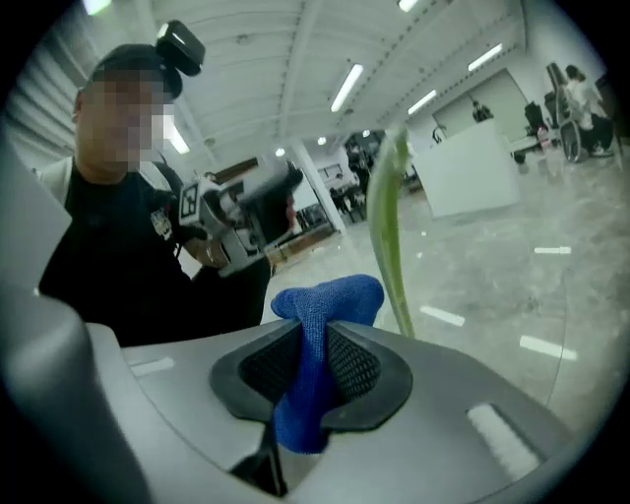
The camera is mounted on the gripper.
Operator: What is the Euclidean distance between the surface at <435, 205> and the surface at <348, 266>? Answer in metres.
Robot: 0.919 m.
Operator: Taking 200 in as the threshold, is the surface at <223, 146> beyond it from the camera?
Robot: No.
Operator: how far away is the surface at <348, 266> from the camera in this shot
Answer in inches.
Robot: 42.4 in.
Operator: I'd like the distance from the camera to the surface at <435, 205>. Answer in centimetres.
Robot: 104.1 cm.
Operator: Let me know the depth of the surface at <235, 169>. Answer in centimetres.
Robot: 321.4 cm.
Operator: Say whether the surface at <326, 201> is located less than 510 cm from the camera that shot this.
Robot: Yes.
